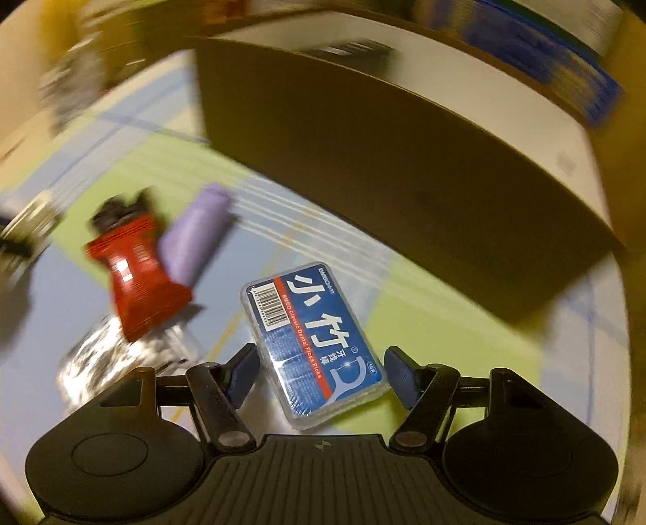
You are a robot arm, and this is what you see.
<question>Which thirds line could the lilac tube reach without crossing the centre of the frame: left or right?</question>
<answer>Left</answer>
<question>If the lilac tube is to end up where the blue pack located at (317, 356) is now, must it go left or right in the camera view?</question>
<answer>Right</answer>
